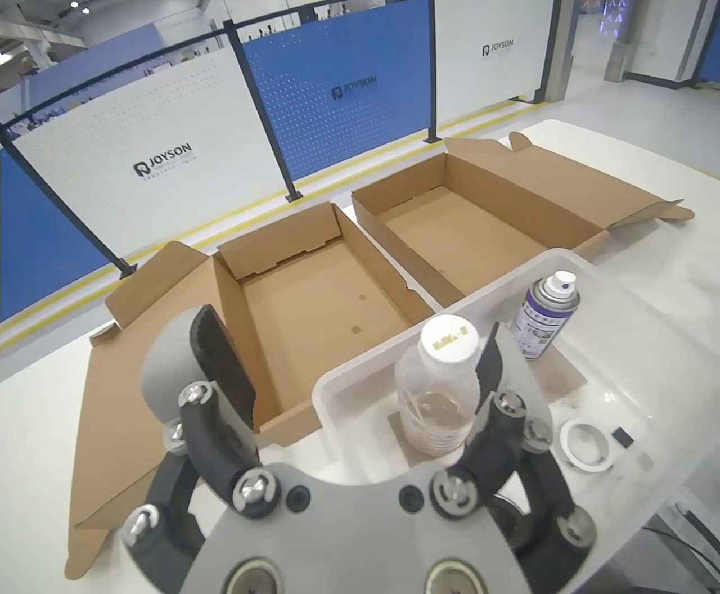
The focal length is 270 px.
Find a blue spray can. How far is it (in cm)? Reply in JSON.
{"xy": [546, 314], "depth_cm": 24.3}
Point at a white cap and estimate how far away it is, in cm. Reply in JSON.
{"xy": [449, 340], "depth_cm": 13.7}
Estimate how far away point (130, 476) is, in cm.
27.7
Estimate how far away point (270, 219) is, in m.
2.15
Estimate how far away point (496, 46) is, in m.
2.22
